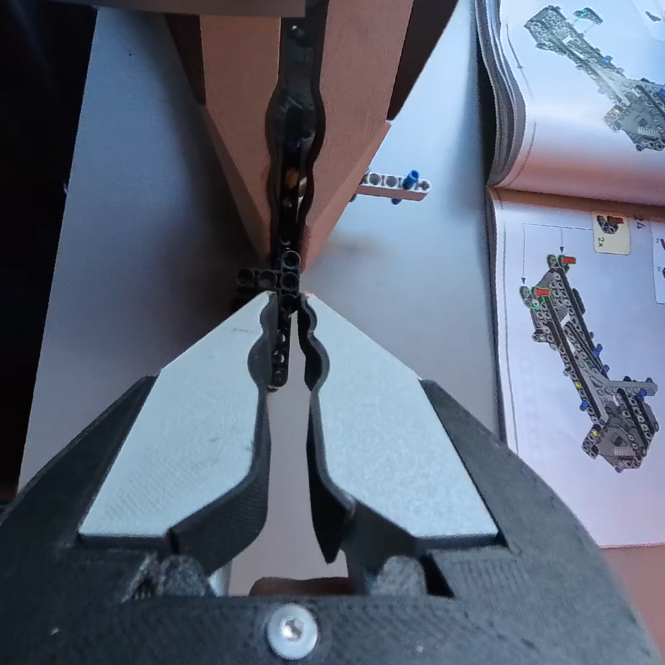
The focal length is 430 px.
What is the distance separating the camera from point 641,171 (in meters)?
0.252

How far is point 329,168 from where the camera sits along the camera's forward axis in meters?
0.150

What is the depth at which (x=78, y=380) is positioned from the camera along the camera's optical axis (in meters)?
0.182

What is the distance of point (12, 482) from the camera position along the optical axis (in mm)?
356

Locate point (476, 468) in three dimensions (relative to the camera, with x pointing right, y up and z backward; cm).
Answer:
(2.4, -2.4, -7.8)

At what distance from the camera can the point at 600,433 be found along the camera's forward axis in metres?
0.249

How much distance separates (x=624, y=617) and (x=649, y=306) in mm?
264

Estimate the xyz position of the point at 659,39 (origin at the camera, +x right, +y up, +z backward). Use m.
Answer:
(0.199, 0.182, -0.291)

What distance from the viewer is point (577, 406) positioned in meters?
0.248

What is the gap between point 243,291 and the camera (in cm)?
14.9

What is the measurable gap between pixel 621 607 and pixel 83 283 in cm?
21.1

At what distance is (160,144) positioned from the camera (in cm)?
21.1

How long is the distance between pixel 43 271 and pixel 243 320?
0.161m

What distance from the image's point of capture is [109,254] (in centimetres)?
19.5

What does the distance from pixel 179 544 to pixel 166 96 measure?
0.230 meters

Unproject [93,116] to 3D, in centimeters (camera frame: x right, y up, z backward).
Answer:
(-12.2, 10.9, -20.4)
